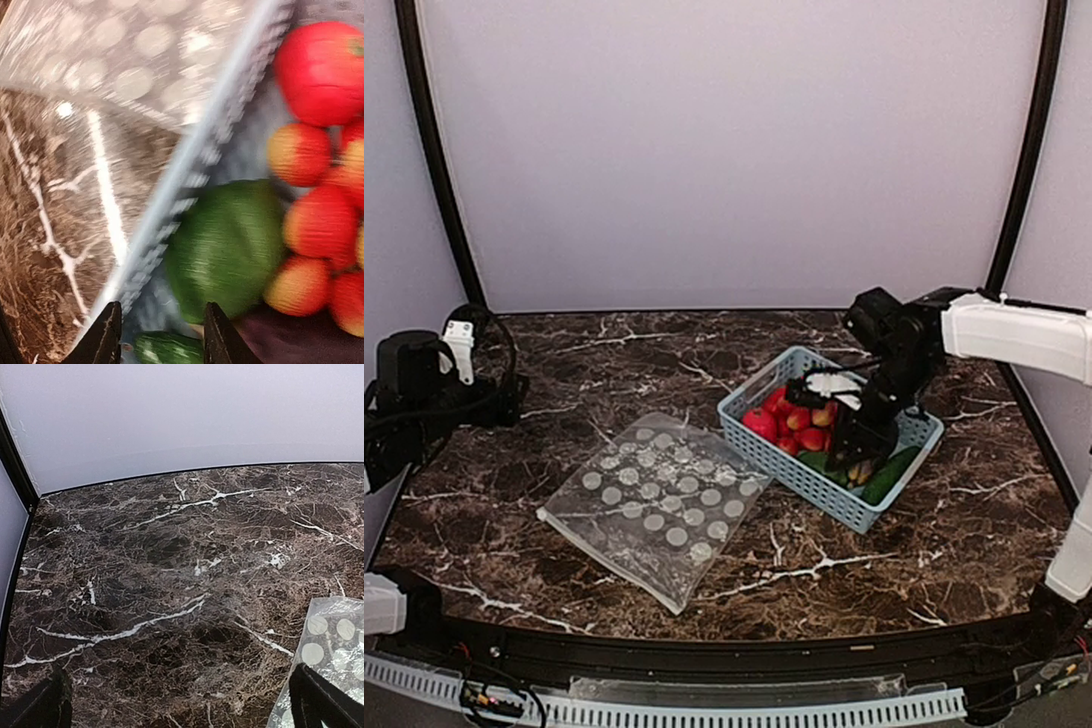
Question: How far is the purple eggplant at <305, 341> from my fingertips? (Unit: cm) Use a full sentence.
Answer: The distance separating the purple eggplant at <305, 341> from the fingertips is 8.7cm.

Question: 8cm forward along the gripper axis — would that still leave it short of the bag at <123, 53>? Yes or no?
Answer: yes

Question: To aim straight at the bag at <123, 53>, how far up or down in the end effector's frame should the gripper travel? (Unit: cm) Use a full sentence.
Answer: To line the gripper up with the bag at <123, 53> in its own frame, it must move 9.9cm up.

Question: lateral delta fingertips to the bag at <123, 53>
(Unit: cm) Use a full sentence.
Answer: The lateral shift required before the jaws line up with the bag at <123, 53> is 3.2cm to the left.

